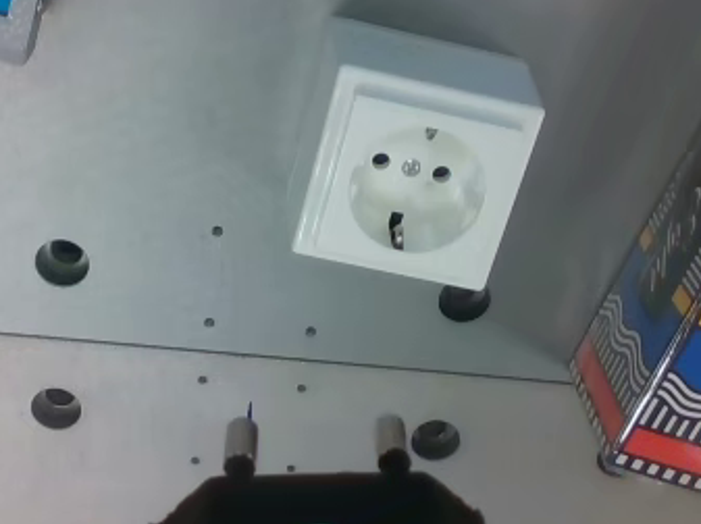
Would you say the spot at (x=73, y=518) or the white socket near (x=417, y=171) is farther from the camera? The spot at (x=73, y=518)
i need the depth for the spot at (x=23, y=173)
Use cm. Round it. 41 cm
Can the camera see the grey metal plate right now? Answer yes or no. Yes
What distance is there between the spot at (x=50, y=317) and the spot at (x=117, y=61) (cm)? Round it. 10 cm
